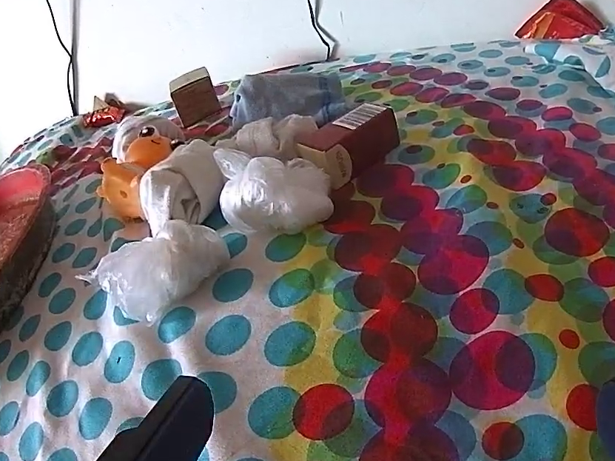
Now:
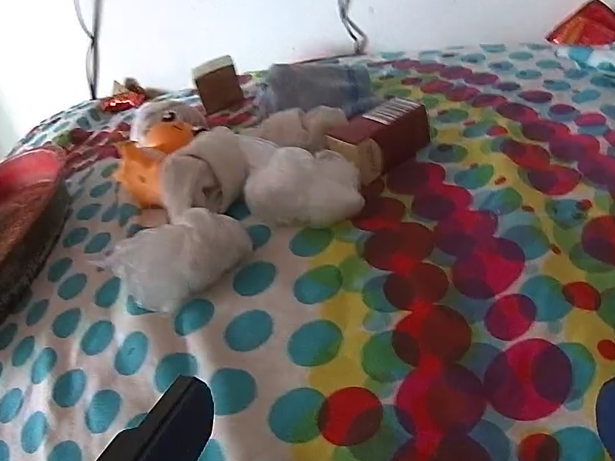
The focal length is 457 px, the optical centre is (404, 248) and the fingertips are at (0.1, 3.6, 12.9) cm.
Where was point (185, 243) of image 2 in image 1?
[166, 254]
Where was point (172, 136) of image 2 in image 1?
[150, 151]
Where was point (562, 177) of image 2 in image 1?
[527, 172]
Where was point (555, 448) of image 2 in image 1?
[519, 436]
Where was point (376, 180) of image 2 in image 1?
[346, 185]
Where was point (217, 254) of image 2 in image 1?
[196, 263]
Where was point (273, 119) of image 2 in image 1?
[246, 130]
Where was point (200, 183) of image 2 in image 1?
[178, 196]
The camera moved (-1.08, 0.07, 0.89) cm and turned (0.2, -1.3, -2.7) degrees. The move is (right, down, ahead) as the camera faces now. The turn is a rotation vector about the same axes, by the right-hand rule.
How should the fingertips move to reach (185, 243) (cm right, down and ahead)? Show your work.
Same point in image 1: (166, 254)
Lens distortion: too large to triangulate
Depth by eye: about 21.1 cm
Right of the camera: about -11.0 cm
Down from the camera: about -0.3 cm
From the fingertips = (right, down, depth) - fingertips = (-11.0, -0.3, 21.1) - (0.1, 3.6, 12.9) = (-11.1, -3.9, 8.2) cm
Is that point where the fingertips would close? no
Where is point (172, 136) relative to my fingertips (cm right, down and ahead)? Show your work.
Same point in image 1: (150, 151)
Lens distortion: too large to triangulate
Depth by eye: about 29.3 cm
Right of the camera: about -16.9 cm
Down from the camera: about -8.1 cm
From the fingertips = (right, down, depth) - fingertips = (-16.9, -8.1, 29.3) - (0.1, 3.6, 12.9) = (-17.0, -11.7, 16.4) cm
Is that point where the fingertips would close? no
